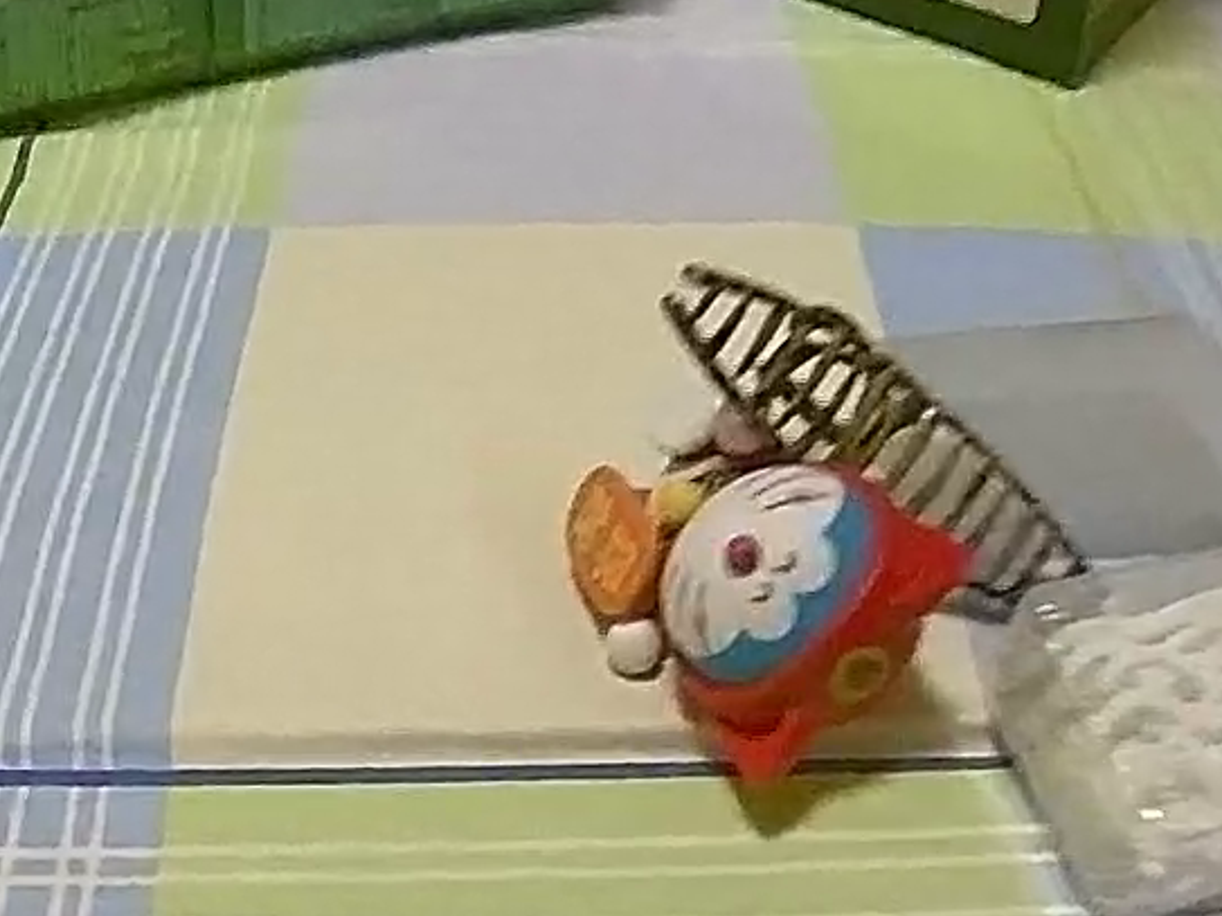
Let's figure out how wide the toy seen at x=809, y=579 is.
The span of the toy seen at x=809, y=579 from edge to edge is 42 millimetres.

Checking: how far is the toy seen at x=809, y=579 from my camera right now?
In this image, the depth of the toy seen at x=809, y=579 is roughly 258 millimetres.

